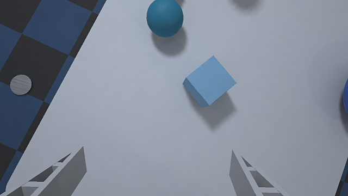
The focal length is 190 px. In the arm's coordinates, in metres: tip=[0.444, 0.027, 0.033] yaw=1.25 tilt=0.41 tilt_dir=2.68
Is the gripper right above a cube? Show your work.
Cube: pixel (209, 82)
Where the gripper would land: (160, 139)
Error right in the picture: about 0.047 m
Error up in the picture: about 0.060 m
Picture right, in the arm's axes = (cos(yaw), sin(yaw)) = (cos(1.25), sin(1.25)) = (0.315, 0.949)
Picture up, in the arm's axes = (-sin(yaw), cos(yaw)) = (-0.949, 0.315)
Move = error right * picture right + error up * picture up = 0.047 * (0.315, 0.949) + 0.060 * (-0.949, 0.315) = (-0.042, 0.064) m
Target = tip + move = (0.444, 0.027) + (-0.042, 0.064) = (0.402, 0.091) m
Distance to move = sqrt((-0.042)^2 + 0.064^2) = 0.077 m
Lined up (within 0.02 m)? 0.077 >= 0.02, so no
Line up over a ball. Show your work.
Ball: pixel (165, 17)
Where the gripper would land: (160, 139)
Error right in the picture: about 0.002 m
Error up in the picture: about 0.122 m
Picture right, in the arm's axes = (cos(yaw), sin(yaw)) = (cos(1.25), sin(1.25)) = (0.315, 0.949)
Picture up, in the arm's axes = (-sin(yaw), cos(yaw)) = (-0.949, 0.315)
Move = error right * picture right + error up * picture up = 0.002 * (0.315, 0.949) + 0.122 * (-0.949, 0.315) = (-0.115, 0.040) m
Target = tip + move = (0.444, 0.027) + (-0.115, 0.040) = (0.329, 0.067) m
Distance to move = sqrt((-0.115)^2 + 0.040^2) = 0.122 m
Lined up before the move (within 0.02 m)? 0.122 >= 0.02, so no
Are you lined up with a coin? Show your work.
Coin: pixel (21, 84)
Where the gripper would land: (160, 139)
Error right in the picture: about -0.152 m
Error up in the picture: about 0.056 m
Picture right, in the arm's axes = (cos(yaw), sin(yaw)) = (cos(1.25), sin(1.25)) = (0.315, 0.949)
Picture up, in the arm's axes = (-sin(yaw), cos(yaw)) = (-0.949, 0.315)
Move = error right * picture right + error up * picture up = -0.152 * (0.315, 0.949) + 0.056 * (-0.949, 0.315) = (-0.101, -0.127) m
Target = tip + move = (0.444, 0.027) + (-0.101, -0.127) = (0.343, -0.100) m
Distance to move = sqrt((-0.101)^2 + (-0.127)^2) = 0.162 m
Lined up (within 0.02 m)? 0.162 >= 0.02, so no
